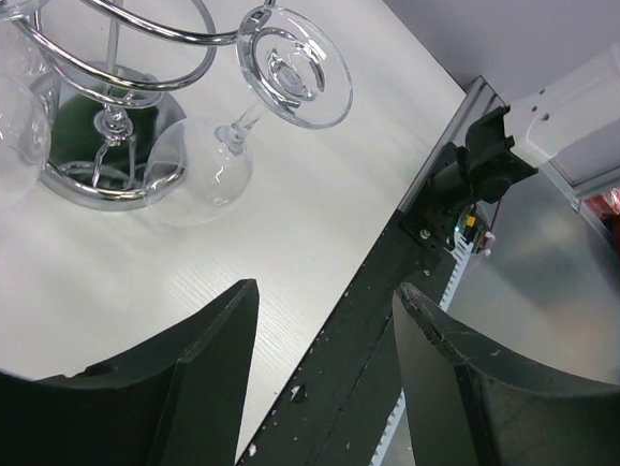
Camera-wise, the spot at (219, 330) or the spot at (157, 389), which is closer?
spot at (157, 389)

Camera-wise, the spot at (462, 420) or the spot at (542, 358), which is closer?
spot at (462, 420)

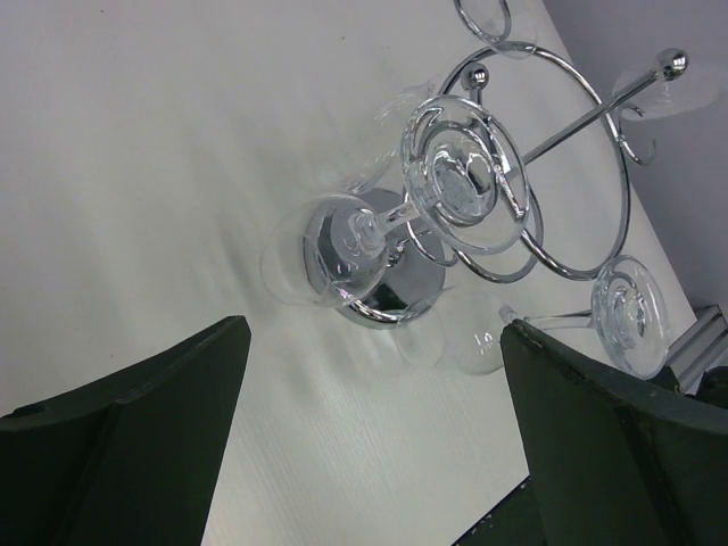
Camera-wise, the spot at (490, 306) or the spot at (561, 363), which is closer?
spot at (561, 363)

Camera-wise, the spot at (358, 462) or the spot at (446, 312), which is closer?
spot at (358, 462)

